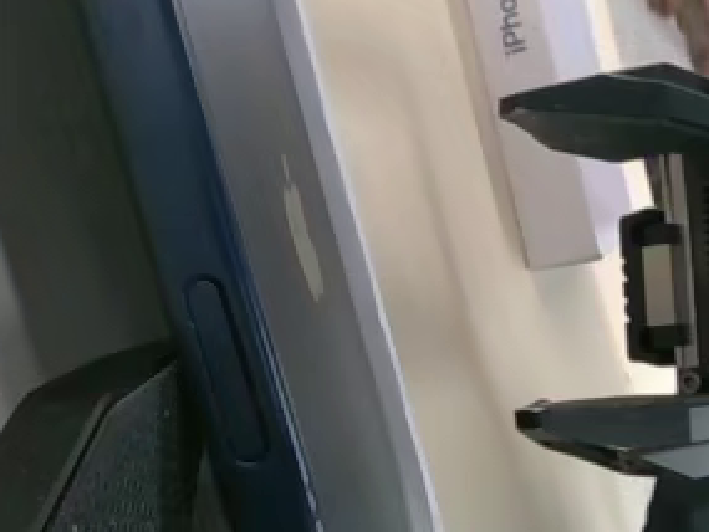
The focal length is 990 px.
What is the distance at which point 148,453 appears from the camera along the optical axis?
0.085m

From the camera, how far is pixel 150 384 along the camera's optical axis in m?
0.087

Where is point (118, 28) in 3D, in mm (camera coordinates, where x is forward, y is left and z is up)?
(91, 21, 22)

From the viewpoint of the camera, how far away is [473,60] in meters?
0.400

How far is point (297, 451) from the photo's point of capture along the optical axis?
0.309ft

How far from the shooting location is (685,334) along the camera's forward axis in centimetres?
23.5

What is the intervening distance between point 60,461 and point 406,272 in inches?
7.96

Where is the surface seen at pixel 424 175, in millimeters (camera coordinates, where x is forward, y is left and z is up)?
(307, -22, 28)

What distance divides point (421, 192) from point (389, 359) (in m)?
0.105

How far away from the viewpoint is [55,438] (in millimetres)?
75

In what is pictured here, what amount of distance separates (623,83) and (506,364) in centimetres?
15.9

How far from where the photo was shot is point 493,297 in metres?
0.347

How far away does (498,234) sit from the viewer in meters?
0.373

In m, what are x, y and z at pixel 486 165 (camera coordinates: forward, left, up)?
(0.378, -0.051, 0.039)

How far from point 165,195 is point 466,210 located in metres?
0.258

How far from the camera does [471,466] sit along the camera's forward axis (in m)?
0.284

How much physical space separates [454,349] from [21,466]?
0.757 ft

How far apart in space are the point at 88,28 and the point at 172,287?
2.5 centimetres
